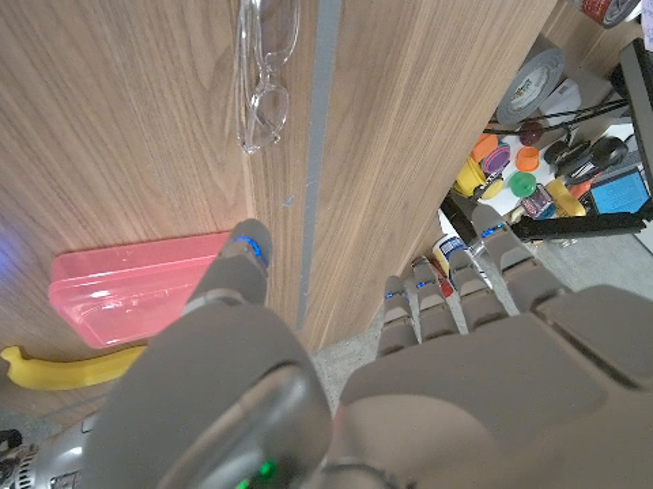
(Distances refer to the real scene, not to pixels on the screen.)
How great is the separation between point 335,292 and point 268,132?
41.1 centimetres

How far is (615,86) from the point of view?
65.7cm

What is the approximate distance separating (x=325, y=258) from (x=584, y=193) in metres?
1.22

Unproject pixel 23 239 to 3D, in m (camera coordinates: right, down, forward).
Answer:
(-0.279, -0.003, 0.327)

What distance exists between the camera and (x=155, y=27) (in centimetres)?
23.5

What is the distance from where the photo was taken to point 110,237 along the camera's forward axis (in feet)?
1.17

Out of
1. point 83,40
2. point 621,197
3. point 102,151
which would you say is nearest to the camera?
point 83,40

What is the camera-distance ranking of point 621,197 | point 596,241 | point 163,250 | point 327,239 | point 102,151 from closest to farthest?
1. point 102,151
2. point 163,250
3. point 327,239
4. point 621,197
5. point 596,241

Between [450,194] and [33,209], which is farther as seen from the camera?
[450,194]

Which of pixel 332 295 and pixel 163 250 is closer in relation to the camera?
pixel 163 250

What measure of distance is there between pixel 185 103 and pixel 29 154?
0.394 feet

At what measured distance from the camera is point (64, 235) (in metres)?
0.34

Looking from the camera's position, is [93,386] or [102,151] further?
[93,386]

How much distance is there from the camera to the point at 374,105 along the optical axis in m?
0.34

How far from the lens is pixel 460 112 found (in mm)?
390

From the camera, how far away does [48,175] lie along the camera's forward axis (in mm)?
291

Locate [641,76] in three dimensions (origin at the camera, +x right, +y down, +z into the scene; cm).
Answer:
(43.4, -21.4, 36.8)

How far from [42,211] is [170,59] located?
0.18 m

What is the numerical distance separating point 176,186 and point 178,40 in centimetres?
13.2

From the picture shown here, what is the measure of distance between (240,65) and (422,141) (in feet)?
0.80

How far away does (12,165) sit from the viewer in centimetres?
27.6

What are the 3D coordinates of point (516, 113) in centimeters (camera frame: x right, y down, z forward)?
(38.4, -24.3, 57.0)

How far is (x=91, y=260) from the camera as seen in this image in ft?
1.15
